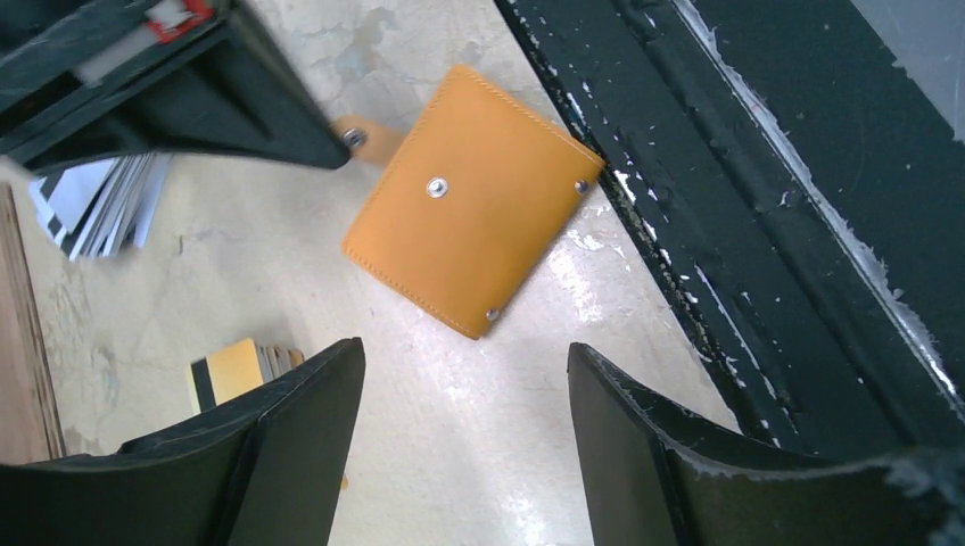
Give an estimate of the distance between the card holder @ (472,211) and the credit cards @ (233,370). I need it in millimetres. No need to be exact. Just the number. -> 158
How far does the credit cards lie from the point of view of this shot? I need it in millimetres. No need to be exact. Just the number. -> 262
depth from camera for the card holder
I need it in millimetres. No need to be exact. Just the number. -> 225
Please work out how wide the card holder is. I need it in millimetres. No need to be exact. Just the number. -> 84
